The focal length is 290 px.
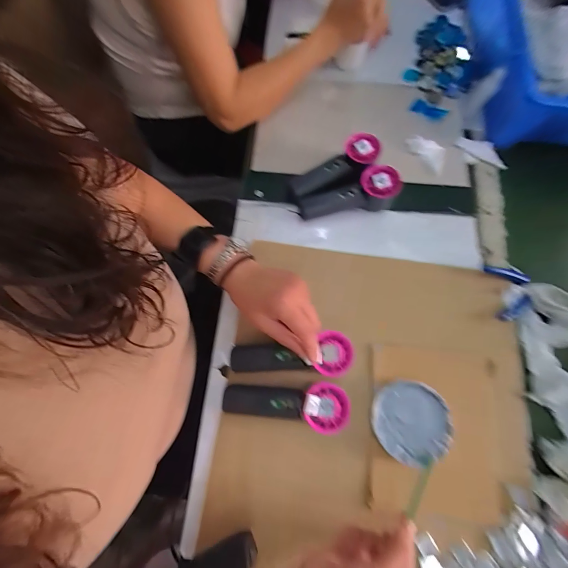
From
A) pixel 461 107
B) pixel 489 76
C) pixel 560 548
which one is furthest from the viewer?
pixel 461 107

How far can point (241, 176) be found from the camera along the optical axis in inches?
30.19

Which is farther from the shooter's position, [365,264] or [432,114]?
[432,114]

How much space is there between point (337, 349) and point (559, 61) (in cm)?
55.3

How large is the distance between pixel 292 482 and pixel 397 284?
13.18 inches

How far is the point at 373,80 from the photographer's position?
57.3 centimetres

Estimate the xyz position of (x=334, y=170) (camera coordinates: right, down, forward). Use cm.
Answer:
(8.1, -18.4, 46.3)

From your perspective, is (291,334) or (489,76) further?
(489,76)

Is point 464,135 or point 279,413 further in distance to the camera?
point 464,135

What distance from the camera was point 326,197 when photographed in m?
0.456

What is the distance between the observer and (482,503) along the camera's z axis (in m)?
0.365

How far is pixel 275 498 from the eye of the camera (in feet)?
1.239

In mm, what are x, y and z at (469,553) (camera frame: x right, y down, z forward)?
(225, 327, 347)

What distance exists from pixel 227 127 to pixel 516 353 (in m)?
0.597

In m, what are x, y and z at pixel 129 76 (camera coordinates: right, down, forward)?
(-0.306, -0.411, 0.567)

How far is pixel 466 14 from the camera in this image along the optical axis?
64.9 cm

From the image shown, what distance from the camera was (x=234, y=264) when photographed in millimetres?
362

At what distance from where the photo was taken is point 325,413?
1.155ft

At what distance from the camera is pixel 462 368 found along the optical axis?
0.408 metres

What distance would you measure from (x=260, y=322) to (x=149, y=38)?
50.8cm

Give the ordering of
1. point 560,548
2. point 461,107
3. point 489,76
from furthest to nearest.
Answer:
point 461,107
point 489,76
point 560,548

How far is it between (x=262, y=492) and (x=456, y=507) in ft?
0.824

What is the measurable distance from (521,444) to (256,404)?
361 millimetres
